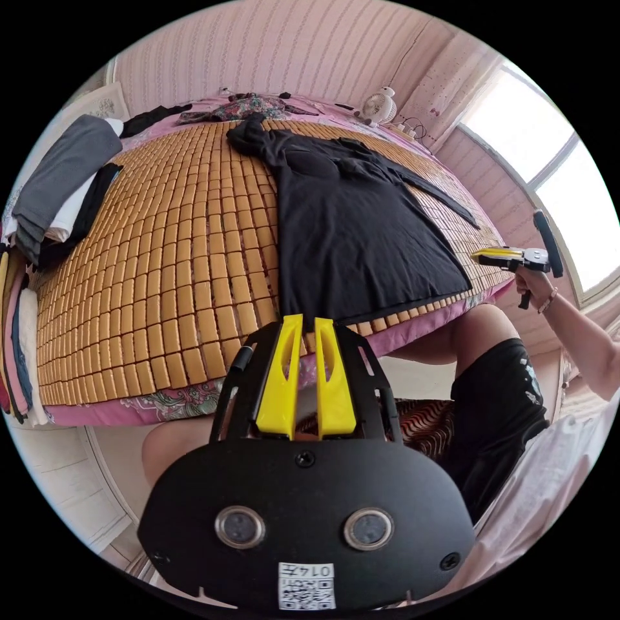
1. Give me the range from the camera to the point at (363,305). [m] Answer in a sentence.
Seen from the camera, the point at (363,305) lies at a depth of 0.290 m.
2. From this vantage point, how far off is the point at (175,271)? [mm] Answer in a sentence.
From the lens, the point at (175,271) is about 237 mm away.
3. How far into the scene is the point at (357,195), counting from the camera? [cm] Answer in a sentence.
The point at (357,195) sits 38.3 cm from the camera.
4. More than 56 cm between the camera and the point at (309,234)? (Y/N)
N
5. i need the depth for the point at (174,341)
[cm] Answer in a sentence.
Relative to the camera, the point at (174,341) sits at a depth of 20.7 cm.
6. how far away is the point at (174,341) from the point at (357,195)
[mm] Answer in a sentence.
Measured point to point, the point at (357,195) and the point at (174,341) are 484 mm apart.
